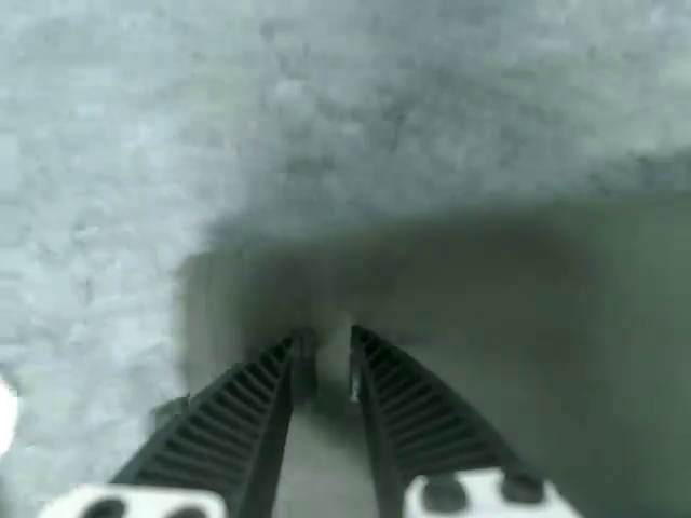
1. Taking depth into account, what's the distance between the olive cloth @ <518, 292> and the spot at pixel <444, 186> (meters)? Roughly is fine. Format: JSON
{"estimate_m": 0.04}
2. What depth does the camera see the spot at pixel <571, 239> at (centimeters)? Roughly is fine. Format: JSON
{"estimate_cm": 13}
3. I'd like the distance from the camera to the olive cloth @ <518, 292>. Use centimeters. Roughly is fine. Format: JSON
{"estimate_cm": 14}
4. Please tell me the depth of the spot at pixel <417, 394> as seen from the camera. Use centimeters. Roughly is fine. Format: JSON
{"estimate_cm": 10}
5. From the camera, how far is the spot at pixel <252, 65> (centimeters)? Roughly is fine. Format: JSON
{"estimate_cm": 13}
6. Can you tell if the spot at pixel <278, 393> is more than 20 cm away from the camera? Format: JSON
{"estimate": false}
